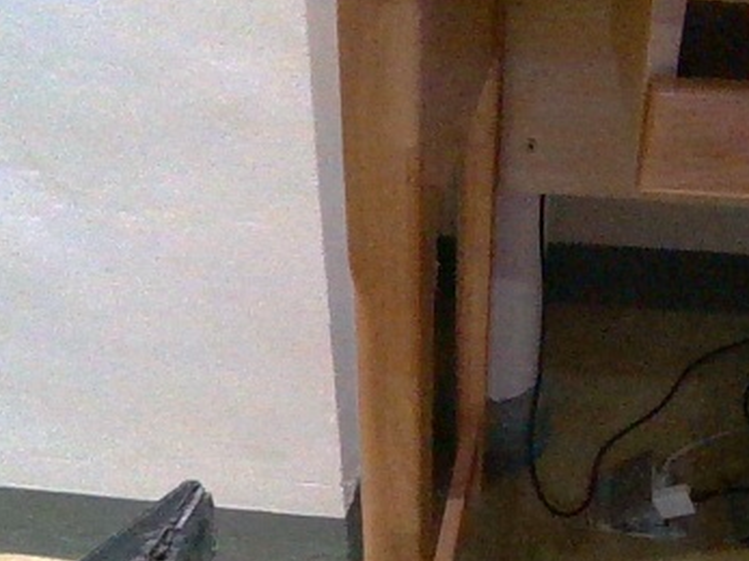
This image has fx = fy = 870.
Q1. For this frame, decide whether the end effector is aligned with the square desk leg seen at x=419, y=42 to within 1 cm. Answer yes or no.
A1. no

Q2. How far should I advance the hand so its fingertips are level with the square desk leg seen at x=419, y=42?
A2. Approximately 30.2 cm.

